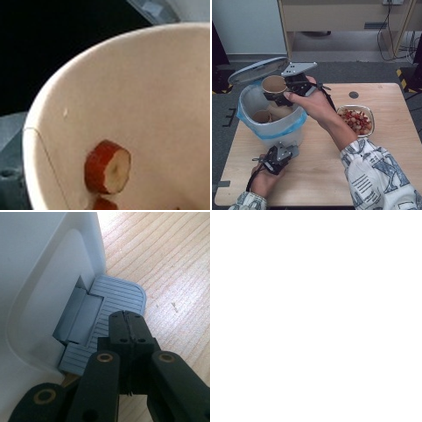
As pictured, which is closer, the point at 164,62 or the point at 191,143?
the point at 164,62

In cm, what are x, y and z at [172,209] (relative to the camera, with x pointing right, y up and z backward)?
(2.9, -4.4, -15.6)

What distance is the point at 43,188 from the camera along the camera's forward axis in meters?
0.072

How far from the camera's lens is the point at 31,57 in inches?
41.04

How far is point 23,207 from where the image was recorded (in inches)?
2.92

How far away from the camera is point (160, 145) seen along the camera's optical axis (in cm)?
13.4

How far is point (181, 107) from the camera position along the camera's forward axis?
4.88 inches

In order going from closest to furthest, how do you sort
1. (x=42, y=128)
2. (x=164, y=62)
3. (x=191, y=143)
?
(x=42, y=128), (x=164, y=62), (x=191, y=143)

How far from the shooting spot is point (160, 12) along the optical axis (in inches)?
8.01

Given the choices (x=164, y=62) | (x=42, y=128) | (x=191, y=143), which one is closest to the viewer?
(x=42, y=128)

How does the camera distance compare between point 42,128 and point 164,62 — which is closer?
point 42,128

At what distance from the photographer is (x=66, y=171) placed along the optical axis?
0.300ft

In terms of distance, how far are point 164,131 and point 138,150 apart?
0.011 m

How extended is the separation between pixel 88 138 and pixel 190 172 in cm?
5.8

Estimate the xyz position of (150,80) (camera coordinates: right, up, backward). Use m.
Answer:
(0.014, 0.008, -0.114)

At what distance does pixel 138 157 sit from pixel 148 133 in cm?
1.0

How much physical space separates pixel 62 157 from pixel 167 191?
0.073 m

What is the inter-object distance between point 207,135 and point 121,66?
1.80 inches

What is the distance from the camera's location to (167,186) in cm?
14.7

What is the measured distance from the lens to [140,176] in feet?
0.455

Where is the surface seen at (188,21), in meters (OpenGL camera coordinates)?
(0.049, 0.049, -0.215)

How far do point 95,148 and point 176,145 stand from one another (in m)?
0.040
